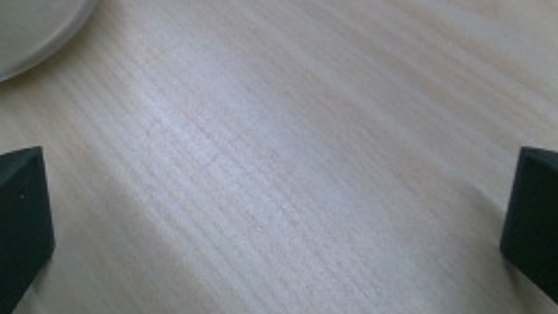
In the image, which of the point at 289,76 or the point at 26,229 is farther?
the point at 289,76

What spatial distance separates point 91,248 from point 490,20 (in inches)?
5.93

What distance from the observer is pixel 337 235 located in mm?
129

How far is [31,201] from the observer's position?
82mm

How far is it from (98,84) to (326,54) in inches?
2.94

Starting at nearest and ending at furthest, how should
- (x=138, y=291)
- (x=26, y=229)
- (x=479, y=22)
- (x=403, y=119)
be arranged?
(x=26, y=229)
(x=138, y=291)
(x=403, y=119)
(x=479, y=22)

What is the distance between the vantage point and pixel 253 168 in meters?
0.14

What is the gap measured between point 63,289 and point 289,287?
0.189 feet

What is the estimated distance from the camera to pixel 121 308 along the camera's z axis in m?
0.12

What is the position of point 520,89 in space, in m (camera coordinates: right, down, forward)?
(0.077, -0.022, 0.156)

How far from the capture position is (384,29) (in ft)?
0.53

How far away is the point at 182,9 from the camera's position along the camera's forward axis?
0.16 meters

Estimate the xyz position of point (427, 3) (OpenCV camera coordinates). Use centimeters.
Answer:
(5.3, -5.5, 17.0)

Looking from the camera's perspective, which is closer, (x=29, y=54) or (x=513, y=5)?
(x=29, y=54)

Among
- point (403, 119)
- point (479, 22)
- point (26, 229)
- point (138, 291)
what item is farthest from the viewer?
point (479, 22)

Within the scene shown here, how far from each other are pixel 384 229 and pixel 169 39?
0.296 ft

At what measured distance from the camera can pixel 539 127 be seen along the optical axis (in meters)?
0.15

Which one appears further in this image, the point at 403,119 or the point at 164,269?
the point at 403,119

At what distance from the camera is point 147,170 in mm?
132

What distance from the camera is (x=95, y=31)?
152 millimetres

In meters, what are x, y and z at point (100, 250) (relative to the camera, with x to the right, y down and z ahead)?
(-0.047, 0.025, 0.121)

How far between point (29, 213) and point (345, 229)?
3.16 inches

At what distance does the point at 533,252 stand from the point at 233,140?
7.9 cm
